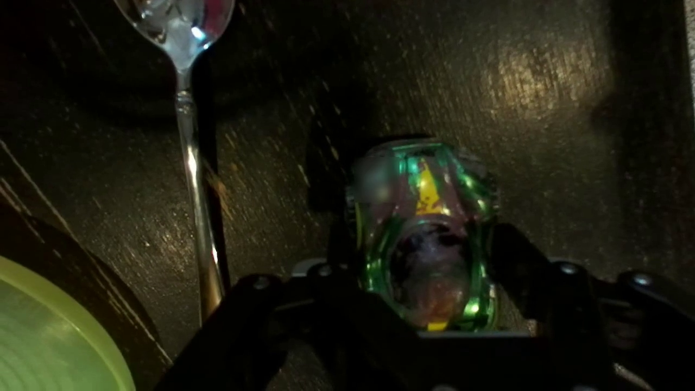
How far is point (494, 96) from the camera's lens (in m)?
0.164

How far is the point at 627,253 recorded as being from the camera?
0.195m

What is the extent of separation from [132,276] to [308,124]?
104 mm

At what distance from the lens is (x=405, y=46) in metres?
0.154

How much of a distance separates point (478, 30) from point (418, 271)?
9.6 cm

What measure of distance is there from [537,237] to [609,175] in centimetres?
4.1

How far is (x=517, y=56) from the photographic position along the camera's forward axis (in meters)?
0.159

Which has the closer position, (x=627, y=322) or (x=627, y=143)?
(x=627, y=322)

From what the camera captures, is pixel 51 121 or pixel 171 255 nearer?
pixel 51 121

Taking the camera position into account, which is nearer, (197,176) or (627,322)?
(627,322)

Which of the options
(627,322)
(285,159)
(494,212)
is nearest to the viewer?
(627,322)

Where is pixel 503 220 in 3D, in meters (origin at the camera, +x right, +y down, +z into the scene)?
(0.070, 0.011, 0.183)

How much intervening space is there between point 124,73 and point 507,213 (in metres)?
0.168

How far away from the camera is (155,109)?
0.503 ft

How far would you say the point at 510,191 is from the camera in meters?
0.178

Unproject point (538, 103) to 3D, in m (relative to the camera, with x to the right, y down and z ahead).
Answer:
(0.079, -0.039, 0.166)

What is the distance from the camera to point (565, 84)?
0.165 metres

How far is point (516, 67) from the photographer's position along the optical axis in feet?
0.527

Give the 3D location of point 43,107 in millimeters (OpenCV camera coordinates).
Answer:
(-115, -34, 150)

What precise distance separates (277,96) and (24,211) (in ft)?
0.372

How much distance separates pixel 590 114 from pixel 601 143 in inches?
0.59

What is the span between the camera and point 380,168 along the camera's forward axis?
14.3 centimetres

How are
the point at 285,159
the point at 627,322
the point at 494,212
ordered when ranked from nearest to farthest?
the point at 627,322 < the point at 494,212 < the point at 285,159
